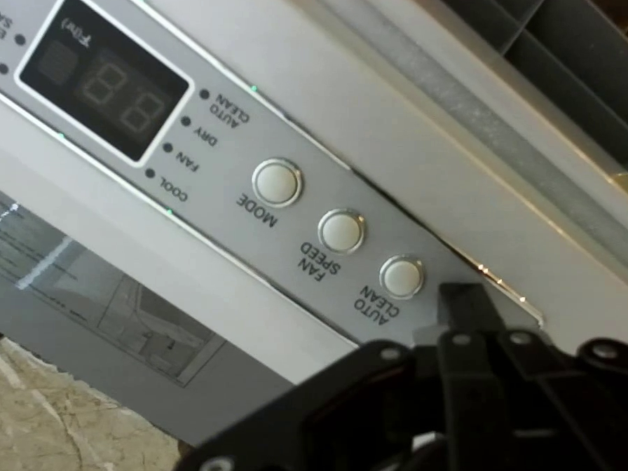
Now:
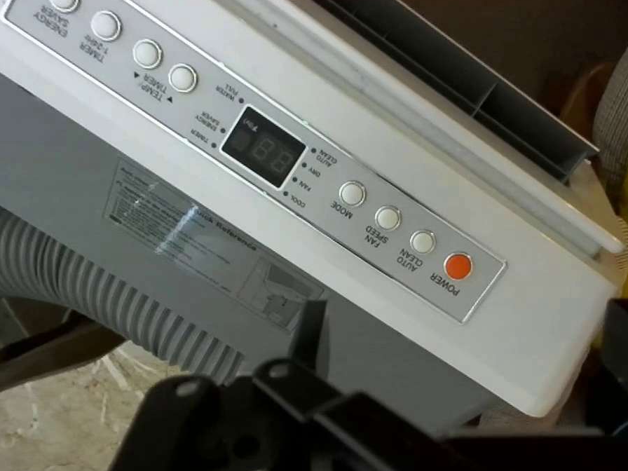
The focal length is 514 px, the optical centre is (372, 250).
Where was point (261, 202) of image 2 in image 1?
[103, 187]
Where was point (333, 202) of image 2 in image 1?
[241, 196]
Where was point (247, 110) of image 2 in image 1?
[69, 2]
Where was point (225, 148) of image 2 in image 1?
[26, 76]
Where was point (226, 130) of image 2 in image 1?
[27, 39]
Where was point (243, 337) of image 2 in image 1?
[120, 385]
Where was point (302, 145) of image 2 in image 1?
[182, 82]
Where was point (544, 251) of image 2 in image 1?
[610, 302]
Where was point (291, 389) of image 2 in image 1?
on the gripper
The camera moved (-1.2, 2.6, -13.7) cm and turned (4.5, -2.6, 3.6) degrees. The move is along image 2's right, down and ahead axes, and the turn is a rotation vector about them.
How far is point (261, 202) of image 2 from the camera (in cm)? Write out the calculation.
Same point in image 1: (103, 187)
Lens distortion: small
Without the rotation = (103, 187) rotated by (-4.5, 2.6, -3.6) degrees = (131, 244)
Shift in x = 131 − 261 = -130 px
Pixels from centre = 131 − 372 = -241 px
Depth = (focal length × move right − pixels from centre × move ahead) ÷ shift = (514 × (-1.2) − (-241) × (-13.7)) ÷ (-130) = (-616.8 − 3301.7) ÷ (-130) = -3918.5 ÷ (-130) = 30.1 cm
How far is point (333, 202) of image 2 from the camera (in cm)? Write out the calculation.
Same point in image 1: (241, 196)
Lens distortion: small
Without the rotation = (241, 196) rotated by (-4.5, 2.6, -3.6) degrees = (264, 244)
Shift in x = 264 − 333 = -69 px
Pixels from centre = 264 − 372 = -108 px
Depth = (focal length × move right − pixels from centre × move ahead) ÷ shift = (514 × (-1.2) − (-108) × (-13.7)) ÷ (-69) = (-616.8 − 1479.6) ÷ (-69) = -2096.4 ÷ (-69) = 30.4 cm
